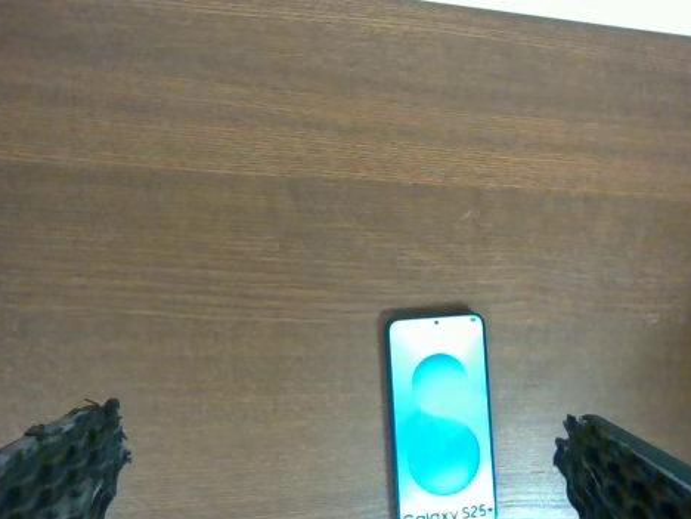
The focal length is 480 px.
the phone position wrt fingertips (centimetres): 7 to the right / 20 down / 19 forward
